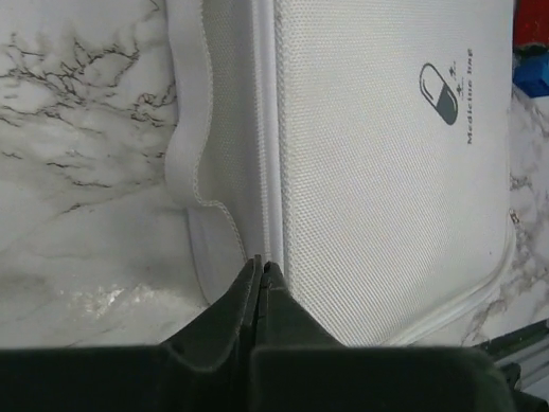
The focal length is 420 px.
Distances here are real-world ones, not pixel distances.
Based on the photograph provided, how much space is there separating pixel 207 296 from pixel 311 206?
110mm

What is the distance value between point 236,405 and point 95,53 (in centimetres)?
19.2

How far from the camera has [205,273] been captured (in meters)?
0.236

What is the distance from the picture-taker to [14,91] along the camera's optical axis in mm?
180

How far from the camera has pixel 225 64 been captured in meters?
0.178

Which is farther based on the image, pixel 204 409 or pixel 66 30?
pixel 66 30

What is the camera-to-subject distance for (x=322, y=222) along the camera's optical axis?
16.6 cm

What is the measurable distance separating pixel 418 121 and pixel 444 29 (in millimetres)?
51

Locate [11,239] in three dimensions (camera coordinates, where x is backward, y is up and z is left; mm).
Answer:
(-182, -15, 115)

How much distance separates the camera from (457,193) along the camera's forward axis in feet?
0.749

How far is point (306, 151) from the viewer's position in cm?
15.9

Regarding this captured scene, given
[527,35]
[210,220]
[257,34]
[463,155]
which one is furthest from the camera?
[527,35]

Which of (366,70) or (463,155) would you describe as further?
(463,155)

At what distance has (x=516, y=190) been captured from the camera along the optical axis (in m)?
0.534

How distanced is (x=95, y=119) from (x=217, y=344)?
0.532 feet

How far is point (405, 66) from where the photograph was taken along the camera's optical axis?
18.8 cm

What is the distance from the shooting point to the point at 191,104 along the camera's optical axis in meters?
0.186

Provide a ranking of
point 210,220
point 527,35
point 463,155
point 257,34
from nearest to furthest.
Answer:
point 257,34
point 210,220
point 463,155
point 527,35

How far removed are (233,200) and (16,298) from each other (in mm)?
107

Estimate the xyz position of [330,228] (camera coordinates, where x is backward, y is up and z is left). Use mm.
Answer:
(-168, -9, -23)

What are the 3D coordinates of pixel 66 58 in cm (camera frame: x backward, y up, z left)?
(-19.2, 6.7, 9.5)
